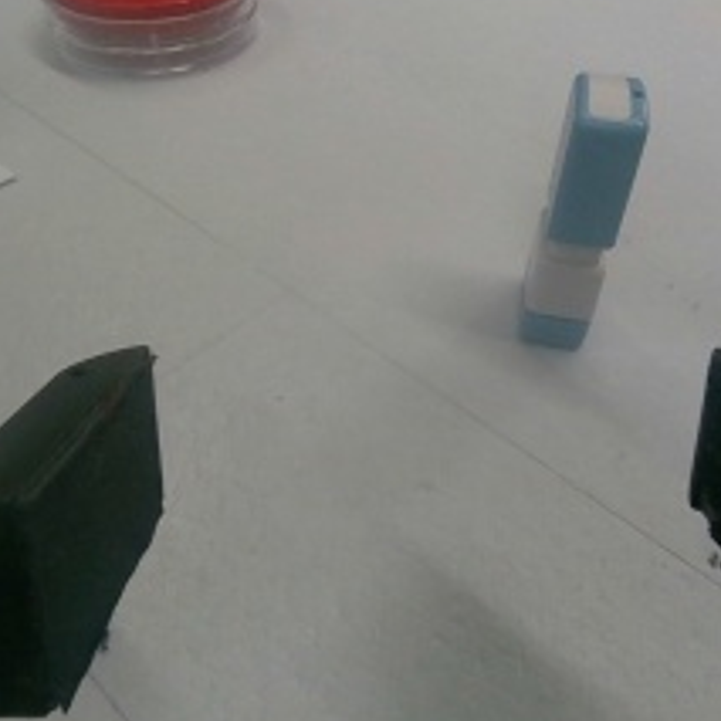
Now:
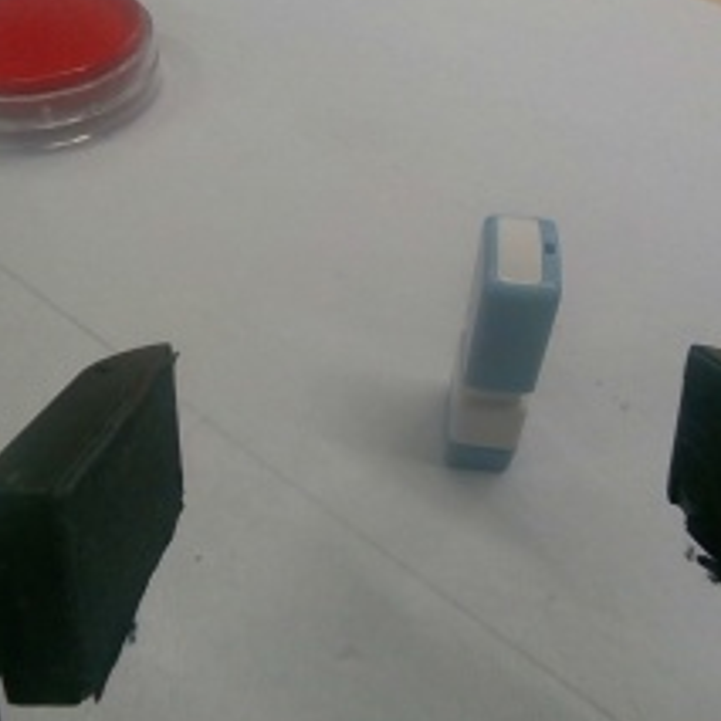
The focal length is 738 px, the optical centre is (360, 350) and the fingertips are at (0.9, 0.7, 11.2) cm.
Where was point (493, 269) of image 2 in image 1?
[584, 108]
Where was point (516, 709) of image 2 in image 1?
[587, 544]
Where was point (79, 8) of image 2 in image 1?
out of view
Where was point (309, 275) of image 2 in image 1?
[391, 184]
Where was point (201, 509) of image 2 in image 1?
[283, 360]
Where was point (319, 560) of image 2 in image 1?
[396, 408]
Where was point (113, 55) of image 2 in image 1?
out of view
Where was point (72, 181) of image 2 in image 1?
[172, 102]
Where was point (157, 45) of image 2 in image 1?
out of view
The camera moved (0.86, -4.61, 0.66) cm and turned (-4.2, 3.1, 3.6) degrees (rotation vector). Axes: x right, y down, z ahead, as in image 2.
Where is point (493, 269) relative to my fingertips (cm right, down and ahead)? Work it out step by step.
In image 1: (584, 108)
Lens distortion: small
Without the rotation = (584, 108) rotated by (4.2, -3.1, -3.6) degrees = (529, 38)
Parallax in y = 38 - 269 = -231 px
Pixels from centre = 38 - 350 = -312 px
Depth = (focal length * move down - pixels from centre * move ahead) / parallax = (738 * (-4.61) - (-312) * 0.66) / (-231) = (-3402.18 - (-205.92)) / (-231) = -3196.26 / (-231) = 13.8 cm
Right of the camera = (x - centre x) * depth / focal length = (493 - 360) * 13.8 / 738 = 2.5 cm
Down from the camera = (y - centre y) * depth / focal length = (269 - 350) * 13.8 / 738 = -1.5 cm
From the fingertips = (right, down, depth) - fingertips = (2.5, -1.5, 13.8) - (0.9, 0.7, 11.2) = (1.6, -2.2, 2.6) cm
Between the fingers? no
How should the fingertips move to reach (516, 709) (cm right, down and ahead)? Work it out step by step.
In image 1: (587, 544)
Lens distortion: small
Without the rotation = (587, 544) rotated by (4.2, -3.1, -3.6) degrees = (550, 472)
Parallax in y = 472 - 709 = -237 px
Pixels from centre = 472 - 350 = 122 px
Depth = (focal length * move down - pixels from centre * move ahead) / parallax = (738 * (-4.61) - 122 * 0.66) / (-237) = (-3402.18 - 80.52) / (-237) = -3482.7 / (-237) = 14.7 cm
Right of the camera = (x - centre x) * depth / focal length = (516 - 360) * 14.7 / 738 = 3.1 cm
Down from the camera = (y - centre y) * depth / focal length = (709 - 350) * 14.7 / 738 = 7.2 cm
From the fingertips = (right, down, depth) - fingertips = (3.1, 7.2, 14.7) - (0.9, 0.7, 11.2) = (2.2, 6.5, 3.5) cm
Between the fingers? no
